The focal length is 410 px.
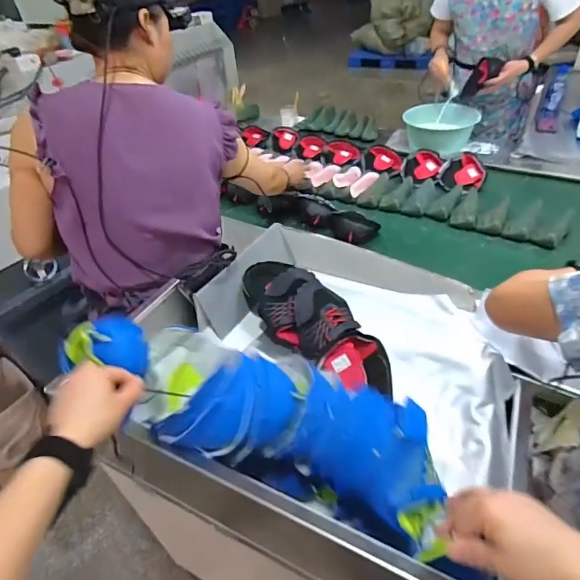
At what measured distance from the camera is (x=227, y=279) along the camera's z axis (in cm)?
99.5

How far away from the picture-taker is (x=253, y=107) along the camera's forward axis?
241.8 centimetres

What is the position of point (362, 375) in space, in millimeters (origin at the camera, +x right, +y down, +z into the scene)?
(143, 169, 806)

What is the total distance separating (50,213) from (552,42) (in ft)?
6.164

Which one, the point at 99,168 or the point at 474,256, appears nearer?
the point at 99,168

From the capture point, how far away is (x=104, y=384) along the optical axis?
43.6cm

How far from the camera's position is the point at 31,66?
4.711ft

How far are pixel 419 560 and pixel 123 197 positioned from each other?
770 millimetres

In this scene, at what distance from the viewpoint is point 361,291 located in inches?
43.46

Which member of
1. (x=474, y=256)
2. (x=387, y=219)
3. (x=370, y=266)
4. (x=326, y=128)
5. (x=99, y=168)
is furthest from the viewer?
(x=326, y=128)

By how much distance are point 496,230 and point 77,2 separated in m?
1.234

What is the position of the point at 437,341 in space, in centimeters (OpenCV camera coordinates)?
(34.6, 12.0, 95.1)

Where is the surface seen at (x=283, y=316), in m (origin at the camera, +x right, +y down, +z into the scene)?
(-0.016, 0.061, 0.932)

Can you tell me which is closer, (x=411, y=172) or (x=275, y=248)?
(x=275, y=248)

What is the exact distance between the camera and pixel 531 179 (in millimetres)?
1565

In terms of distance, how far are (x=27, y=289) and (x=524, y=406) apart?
4.468ft

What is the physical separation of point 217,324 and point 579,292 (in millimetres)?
711

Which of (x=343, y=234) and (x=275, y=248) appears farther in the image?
(x=343, y=234)

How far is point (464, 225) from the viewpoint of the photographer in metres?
1.335

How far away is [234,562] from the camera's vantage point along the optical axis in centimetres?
125.5

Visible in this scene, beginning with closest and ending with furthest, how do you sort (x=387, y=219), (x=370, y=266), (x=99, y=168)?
(x=99, y=168) < (x=370, y=266) < (x=387, y=219)

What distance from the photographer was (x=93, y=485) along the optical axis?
4.889ft

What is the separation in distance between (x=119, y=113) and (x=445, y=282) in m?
0.811
